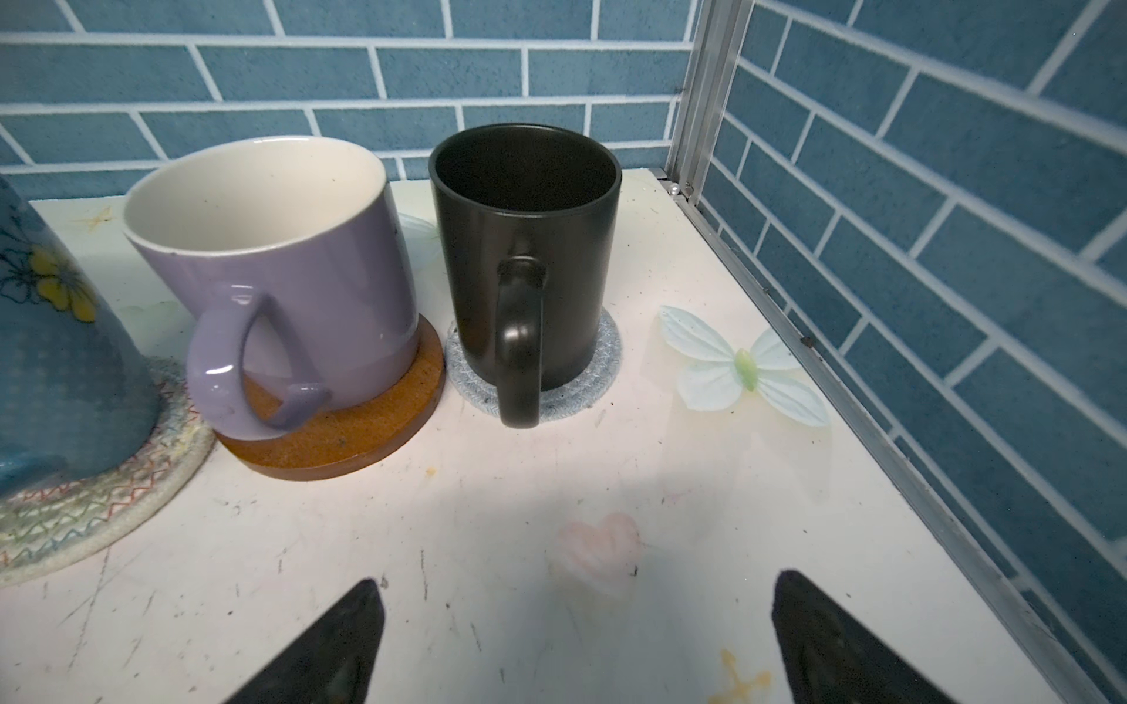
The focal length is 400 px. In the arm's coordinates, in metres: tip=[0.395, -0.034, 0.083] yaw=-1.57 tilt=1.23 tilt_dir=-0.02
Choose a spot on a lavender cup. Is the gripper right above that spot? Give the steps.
Lavender cup: pixel (264, 223)
Going straight down, the gripper lands at: (560, 654)
Offset right in the picture ≈ -0.146 m
Offset up in the picture ≈ 0.141 m
Picture right, in the arm's axes = (cos(yaw), sin(yaw)) = (cos(-1.57), sin(-1.57)) = (0.001, -1.000)
Picture up, in the arm's axes = (-sin(yaw), cos(yaw)) = (1.000, 0.001)
Move = offset right × picture right + offset up × picture up = -0.146 × (0.001, -1.000) + 0.141 × (1.000, 0.001) = (0.141, 0.146) m
Goal = tip + move = (0.395, -0.034) + (0.141, 0.146) = (0.536, 0.112) m
Length of the move = √(0.141² + 0.146²) = 0.203 m
Lined up (within 0.02 m)? 0.203 ≥ 0.02, so no
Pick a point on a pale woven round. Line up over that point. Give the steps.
Pale woven round: pixel (561, 402)
Going straight down, the gripper lands at: (560, 654)
Offset right in the picture ≈ -0.002 m
Offset up in the picture ≈ 0.105 m
Picture right, in the arm's axes = (cos(yaw), sin(yaw)) = (cos(-1.57), sin(-1.57)) = (0.001, -1.000)
Picture up, in the arm's axes = (-sin(yaw), cos(yaw)) = (1.000, 0.001)
Move = offset right × picture right + offset up × picture up = -0.002 × (0.001, -1.000) + 0.105 × (1.000, 0.001) = (0.105, 0.002) m
Goal = tip + move = (0.395, -0.034) + (0.105, 0.002) = (0.500, -0.032) m
Length of the move = √(0.105² + 0.002²) = 0.105 m
Lined up to begin with (within 0.02 m)? 0.105 ≥ 0.02, so no
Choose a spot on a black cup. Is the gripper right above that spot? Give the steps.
Black cup: pixel (526, 184)
Going straight down, the gripper lands at: (560, 654)
Offset right in the picture ≈ -0.026 m
Offset up in the picture ≈ 0.180 m
Picture right, in the arm's axes = (cos(yaw), sin(yaw)) = (cos(-1.57), sin(-1.57)) = (0.001, -1.000)
Picture up, in the arm's axes = (-sin(yaw), cos(yaw)) = (1.000, 0.001)
Move = offset right × picture right + offset up × picture up = -0.026 × (0.001, -1.000) + 0.180 × (1.000, 0.001) = (0.180, 0.026) m
Goal = tip + move = (0.395, -0.034) + (0.180, 0.026) = (0.575, -0.008) m
Length of the move = √(0.180² + 0.026²) = 0.182 m
Lined up (within 0.02 m)? 0.182 ≥ 0.02, so no
